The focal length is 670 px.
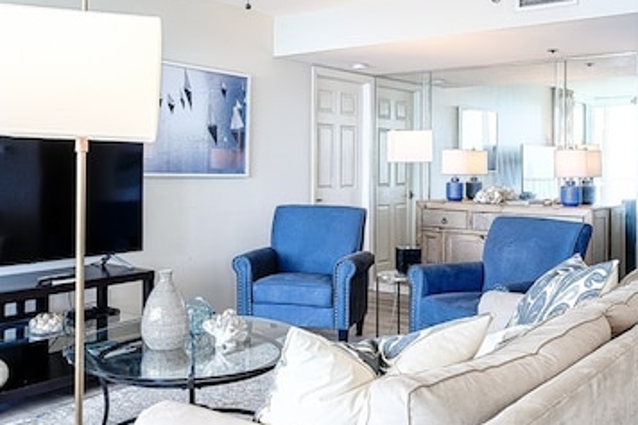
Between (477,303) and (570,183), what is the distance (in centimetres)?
256

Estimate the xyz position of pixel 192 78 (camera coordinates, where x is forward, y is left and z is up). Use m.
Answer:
(4.77, 0.91, 0.97)

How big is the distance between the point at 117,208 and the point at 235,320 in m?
1.49

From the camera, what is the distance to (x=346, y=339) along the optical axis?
4.52m

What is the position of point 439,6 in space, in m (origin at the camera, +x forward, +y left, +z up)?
(4.41, -0.82, 1.39)

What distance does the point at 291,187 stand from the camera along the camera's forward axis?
570cm

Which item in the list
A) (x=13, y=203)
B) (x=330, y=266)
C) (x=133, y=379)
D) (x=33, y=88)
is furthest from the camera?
(x=330, y=266)

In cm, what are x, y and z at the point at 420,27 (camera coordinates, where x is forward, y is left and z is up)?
(453, -70, 128)

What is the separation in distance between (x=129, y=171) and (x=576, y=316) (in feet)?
9.44

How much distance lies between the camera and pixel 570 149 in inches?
206

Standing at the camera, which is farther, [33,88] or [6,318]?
[6,318]

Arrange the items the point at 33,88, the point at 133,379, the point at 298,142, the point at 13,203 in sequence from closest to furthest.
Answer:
the point at 33,88, the point at 133,379, the point at 13,203, the point at 298,142

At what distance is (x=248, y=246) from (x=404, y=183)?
233 cm

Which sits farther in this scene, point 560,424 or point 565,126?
point 565,126

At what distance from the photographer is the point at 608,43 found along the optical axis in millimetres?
4604

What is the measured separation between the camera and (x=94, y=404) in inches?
135

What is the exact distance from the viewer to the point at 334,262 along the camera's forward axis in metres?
4.67

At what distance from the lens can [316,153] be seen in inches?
233

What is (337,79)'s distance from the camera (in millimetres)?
6128

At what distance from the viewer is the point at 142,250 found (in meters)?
4.49

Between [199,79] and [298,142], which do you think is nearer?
[199,79]

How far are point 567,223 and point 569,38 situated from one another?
4.45ft

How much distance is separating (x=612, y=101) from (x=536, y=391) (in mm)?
5155
